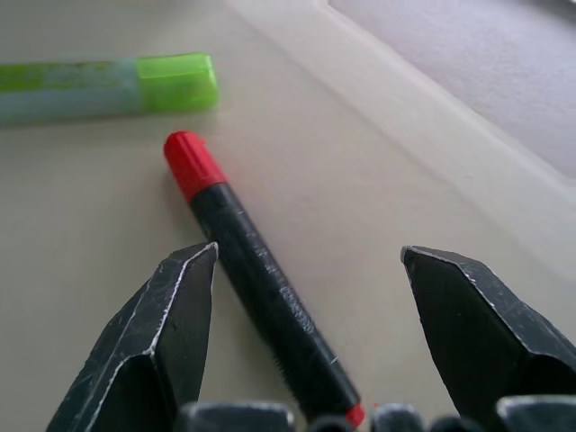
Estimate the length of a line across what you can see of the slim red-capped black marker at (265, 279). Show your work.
Real size ≈ 1.7 cm
Edge pixels: (238, 295), (281, 270)
Apparent size = sqrt((281 - 238)^2 + (295 - 270)^2) = 50 px
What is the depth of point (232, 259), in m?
0.125
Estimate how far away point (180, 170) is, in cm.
13.9
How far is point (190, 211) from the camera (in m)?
0.144
